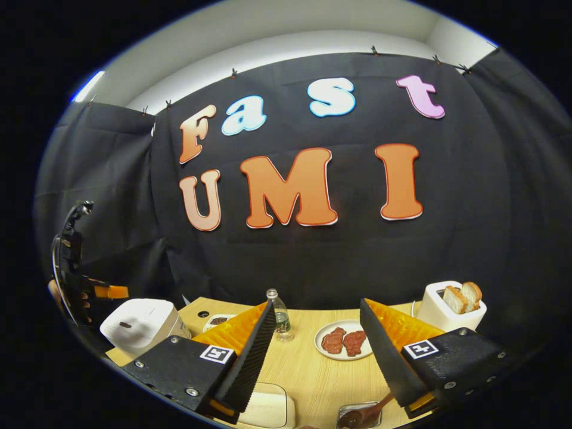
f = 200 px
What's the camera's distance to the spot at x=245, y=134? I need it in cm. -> 72.6 cm
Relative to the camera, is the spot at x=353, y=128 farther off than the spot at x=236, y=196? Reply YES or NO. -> NO
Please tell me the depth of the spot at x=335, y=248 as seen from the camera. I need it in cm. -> 65.6 cm
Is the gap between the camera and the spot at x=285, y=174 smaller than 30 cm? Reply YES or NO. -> NO
